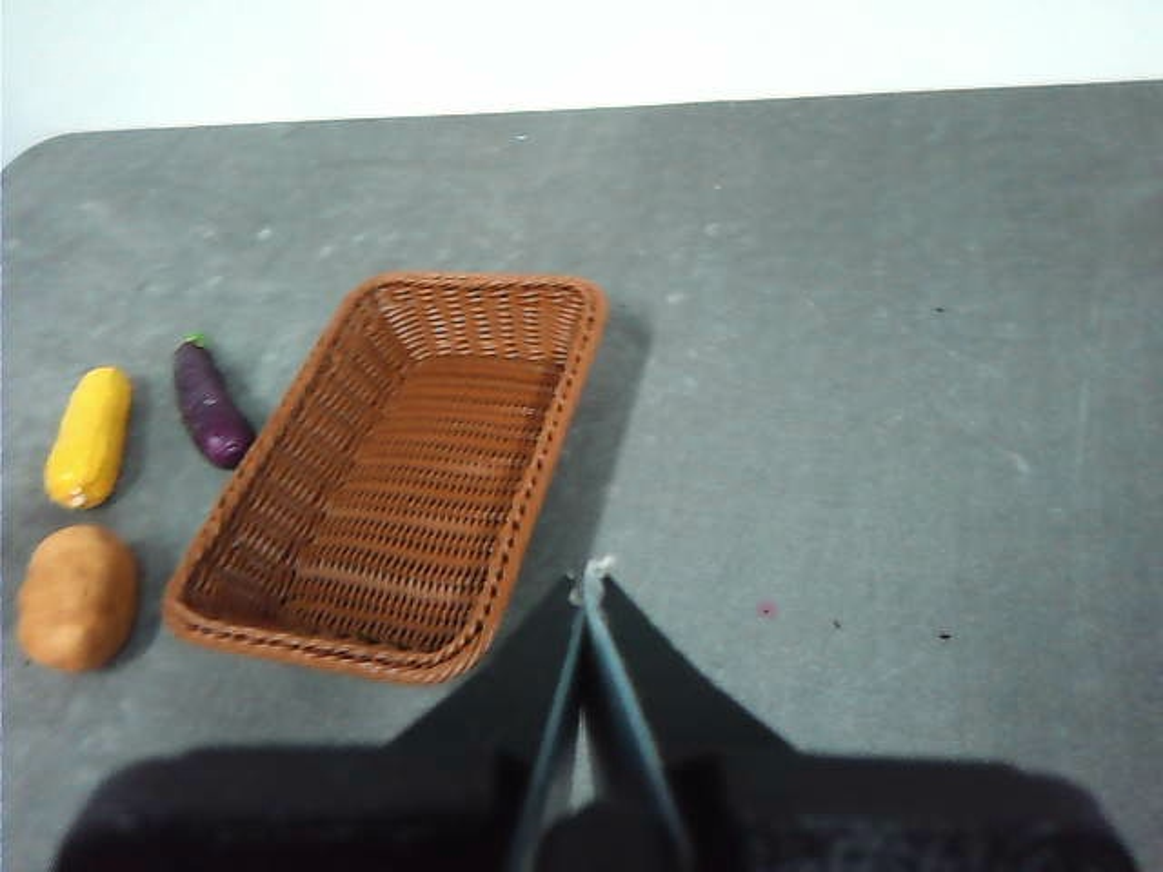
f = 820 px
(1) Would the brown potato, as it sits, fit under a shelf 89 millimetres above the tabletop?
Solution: Yep.
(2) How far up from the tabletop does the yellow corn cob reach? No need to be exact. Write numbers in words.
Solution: Thirty-four millimetres.
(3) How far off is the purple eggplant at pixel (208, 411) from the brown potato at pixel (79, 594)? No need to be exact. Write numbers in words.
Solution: One hundred forty-six millimetres.
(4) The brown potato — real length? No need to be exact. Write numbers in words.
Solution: Eighty-six millimetres.
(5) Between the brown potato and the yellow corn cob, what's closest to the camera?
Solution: The brown potato.
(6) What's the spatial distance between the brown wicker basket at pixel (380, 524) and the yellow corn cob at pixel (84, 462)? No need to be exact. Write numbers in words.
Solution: Two hundred twenty-two millimetres.
